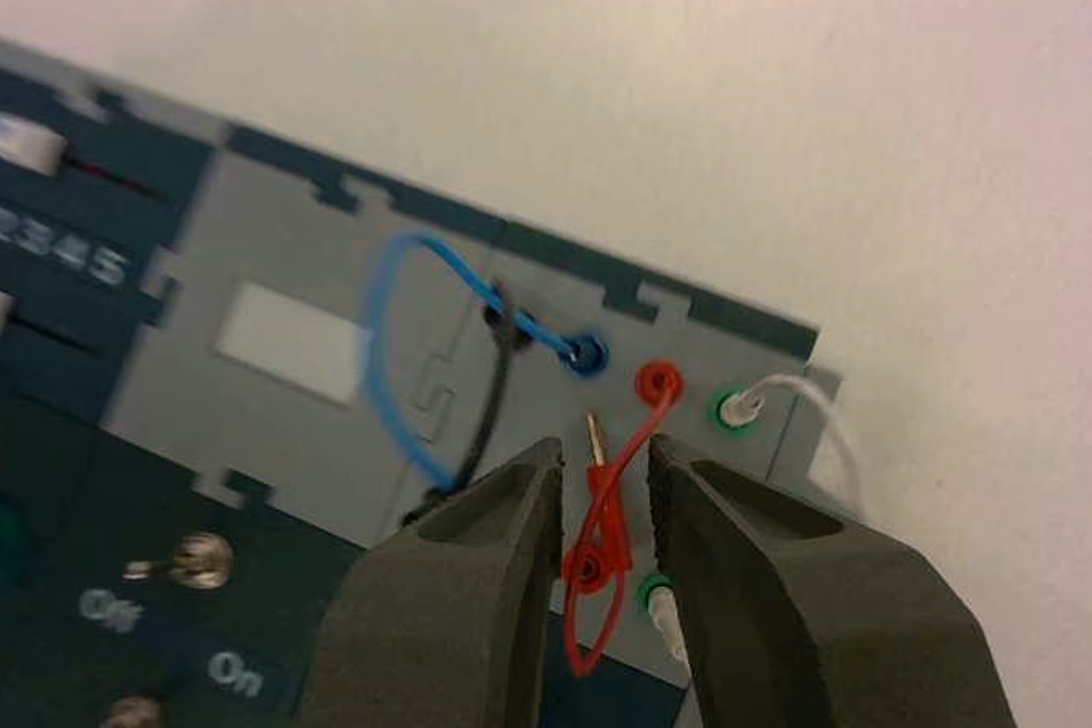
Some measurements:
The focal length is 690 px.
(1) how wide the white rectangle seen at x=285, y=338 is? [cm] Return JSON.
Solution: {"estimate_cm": 2.5}
